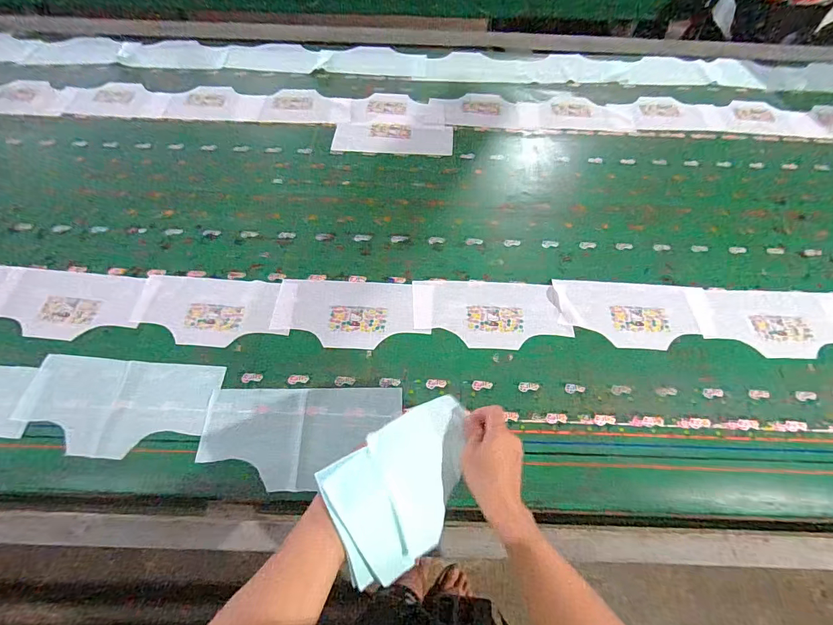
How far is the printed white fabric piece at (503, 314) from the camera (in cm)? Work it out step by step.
Edges: (413, 319), (571, 326)
Actual size ≈ 29.0 cm
Apparent size = sqrt((571 - 413)^2 + (326 - 319)^2) = 158 px
Focal length ≈ 390 px
Depth = focal length * actual size / apparent size = 390 * 29.0 / 158 = 71.6 cm
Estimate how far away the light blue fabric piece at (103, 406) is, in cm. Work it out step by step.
Edges: (18, 402), (207, 416)
Actual size ≈ 30.4 cm
Apparent size = sqrt((207 - 18)^2 + (416 - 402)^2) = 190 px
Depth = focal length * actual size / apparent size = 390 * 30.4 / 190 = 62.4 cm
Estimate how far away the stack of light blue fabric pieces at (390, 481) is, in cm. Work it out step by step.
Edges: (329, 515), (466, 414)
Actual size ≈ 20.7 cm
Apparent size = sqrt((466 - 329)^2 + (515 - 414)^2) = 170 px
Depth = focal length * actual size / apparent size = 390 * 20.7 / 170 = 47.5 cm
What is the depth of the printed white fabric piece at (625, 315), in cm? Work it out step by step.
Edges: (559, 310), (696, 320)
Actual size ≈ 25.4 cm
Apparent size = sqrt((696 - 559)^2 + (320 - 310)^2) = 137 px
Depth = focal length * actual size / apparent size = 390 * 25.4 / 137 = 72.3 cm
